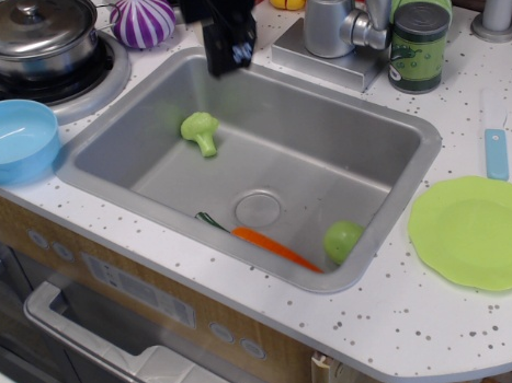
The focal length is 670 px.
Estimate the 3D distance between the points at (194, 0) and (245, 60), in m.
0.059
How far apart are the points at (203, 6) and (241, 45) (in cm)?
8.5
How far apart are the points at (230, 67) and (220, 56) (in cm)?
2.7
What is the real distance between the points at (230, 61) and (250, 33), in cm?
3.3
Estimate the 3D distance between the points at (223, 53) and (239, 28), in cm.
2.8
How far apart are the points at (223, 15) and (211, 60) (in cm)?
4.4
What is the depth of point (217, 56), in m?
0.394
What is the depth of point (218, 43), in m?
0.385
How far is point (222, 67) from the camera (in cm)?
41.8
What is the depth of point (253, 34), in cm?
39.3
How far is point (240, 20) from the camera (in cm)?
36.5
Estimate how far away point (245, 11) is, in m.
0.368
